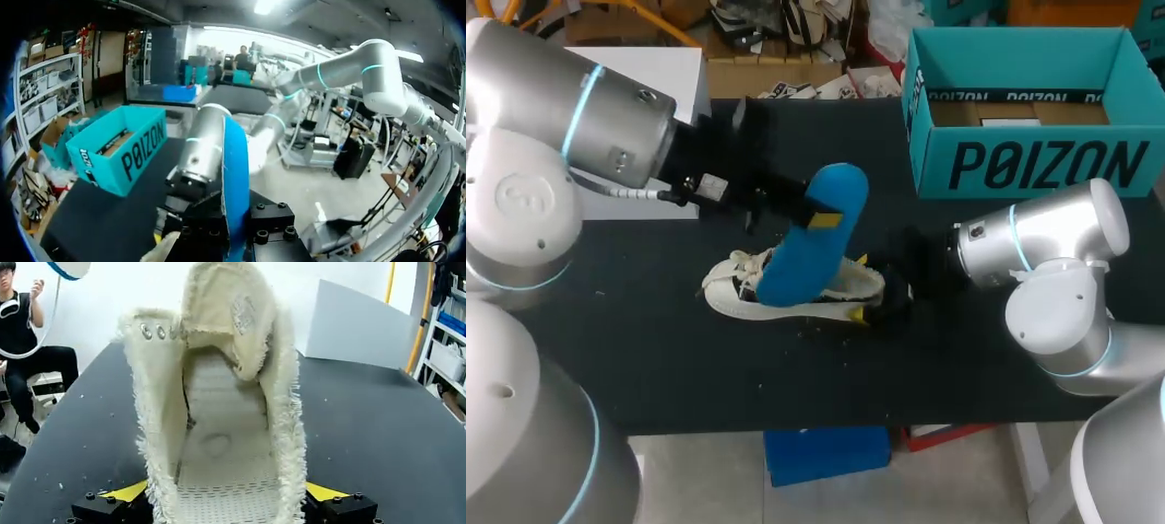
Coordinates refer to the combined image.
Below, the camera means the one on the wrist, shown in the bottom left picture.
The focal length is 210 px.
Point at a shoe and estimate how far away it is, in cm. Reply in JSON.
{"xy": [226, 464], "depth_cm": 12.1}
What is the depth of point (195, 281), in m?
0.12
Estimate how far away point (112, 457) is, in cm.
13.8
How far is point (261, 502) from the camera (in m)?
0.10
